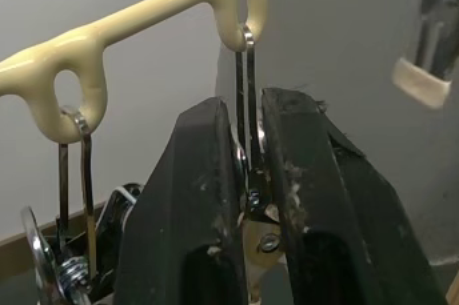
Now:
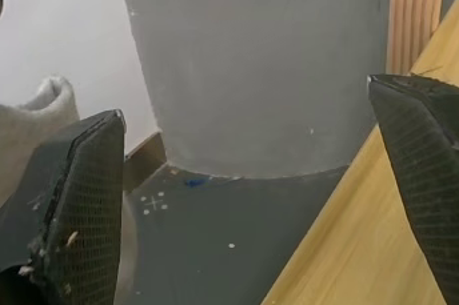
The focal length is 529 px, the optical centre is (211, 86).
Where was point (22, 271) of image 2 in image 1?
on the gripper
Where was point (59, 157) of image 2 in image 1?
on the gripper
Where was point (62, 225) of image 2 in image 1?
on the gripper
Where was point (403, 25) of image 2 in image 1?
out of view
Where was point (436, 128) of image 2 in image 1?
on the gripper
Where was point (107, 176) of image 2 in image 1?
on the gripper
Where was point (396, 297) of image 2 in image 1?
out of view
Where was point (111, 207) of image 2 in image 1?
on the gripper
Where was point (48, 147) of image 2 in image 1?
on the gripper
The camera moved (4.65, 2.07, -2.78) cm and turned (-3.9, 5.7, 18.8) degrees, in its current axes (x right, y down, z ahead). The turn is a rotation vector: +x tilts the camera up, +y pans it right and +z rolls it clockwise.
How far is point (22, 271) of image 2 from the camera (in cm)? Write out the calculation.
Match in image 1: it moves with the camera, so can't triangulate
Estimated depth ≈ 6.2 cm
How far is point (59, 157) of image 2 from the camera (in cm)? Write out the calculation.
Match in image 1: it moves with the camera, so can't triangulate
Estimated depth ≈ 8.1 cm
